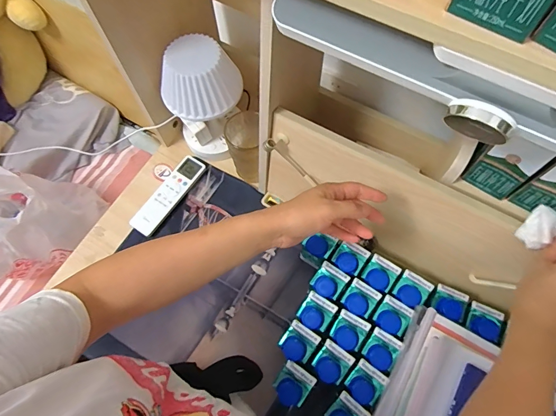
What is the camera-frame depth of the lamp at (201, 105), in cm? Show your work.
Edge pixels: (207, 35), (198, 156)
Real span across the view ≈ 22.0 cm
Apparent span = √((207 − 198)² + (156 − 35)²) = 121 px
Focal length ≈ 370 px
Distance = focal length × real span / apparent span = 370 × 22.0 / 121 = 67.3 cm
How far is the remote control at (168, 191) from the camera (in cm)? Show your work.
Edge pixels: (199, 159), (138, 231)
Real span across the view ≈ 18.2 cm
Apparent span = √((199 − 138)² + (231 − 159)²) = 94 px
Distance = focal length × real span / apparent span = 370 × 18.2 / 94 = 71.6 cm
